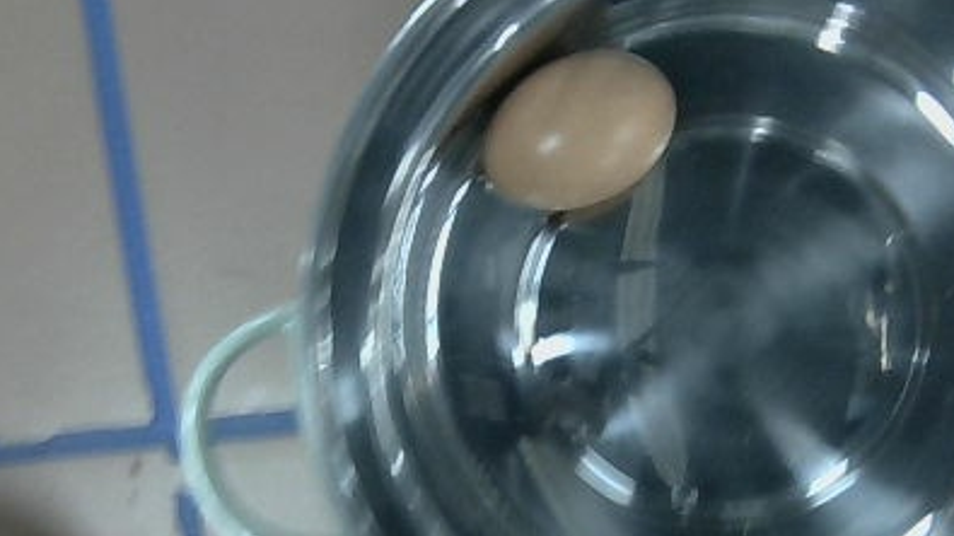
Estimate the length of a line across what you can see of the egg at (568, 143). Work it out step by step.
Actual size ≈ 5.6 cm
Edge pixels: (513, 199), (649, 62)
Apparent size = √((649 - 513)² + (199 - 62)²) = 193 px
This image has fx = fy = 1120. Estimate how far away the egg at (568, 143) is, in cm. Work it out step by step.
Depth = focal length × actual size / apparent size = 1120 × 5.6 / 193 = 32.5 cm
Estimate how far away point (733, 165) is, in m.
0.35
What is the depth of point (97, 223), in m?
0.39
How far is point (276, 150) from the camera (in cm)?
39.1
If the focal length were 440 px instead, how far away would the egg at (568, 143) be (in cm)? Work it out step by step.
Depth = focal length × actual size / apparent size = 440 × 5.6 / 193 = 12.8 cm
